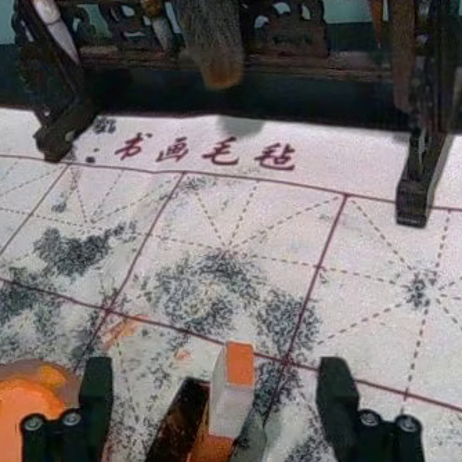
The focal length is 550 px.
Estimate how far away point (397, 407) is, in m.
0.208
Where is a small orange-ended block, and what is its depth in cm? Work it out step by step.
Position in the image: (231, 389)
Endpoints: (206, 412), (244, 423)
Span in the image = √((244 - 206)² + (423 - 412)²) = 40 px
Real span ≈ 1.2 cm
Distance = focal length × real span / span in the image = 550 × 1.2 / 40 = 16.5 cm
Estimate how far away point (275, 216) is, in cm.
29.1
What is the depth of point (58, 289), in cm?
31.0
